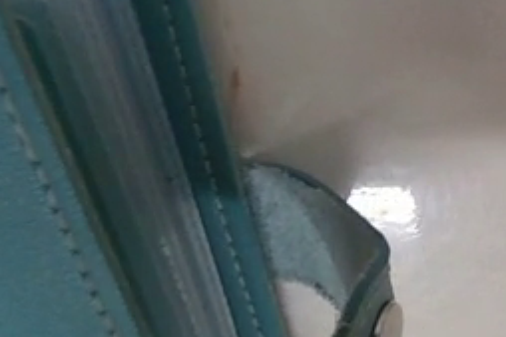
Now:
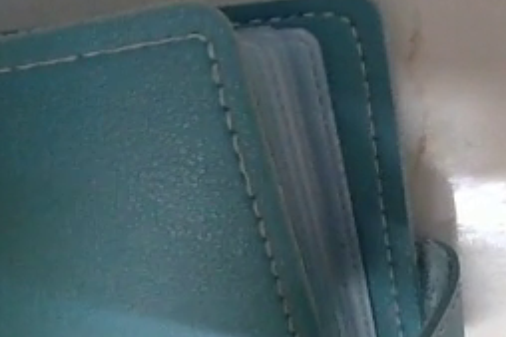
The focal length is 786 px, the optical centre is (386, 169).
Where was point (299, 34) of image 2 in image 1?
out of view
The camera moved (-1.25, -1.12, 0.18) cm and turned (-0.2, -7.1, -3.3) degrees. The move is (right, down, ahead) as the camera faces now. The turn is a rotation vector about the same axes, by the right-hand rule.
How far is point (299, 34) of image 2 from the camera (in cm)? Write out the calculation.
Match in image 1: out of view, so can't triangulate
Estimated depth ≈ 10.6 cm
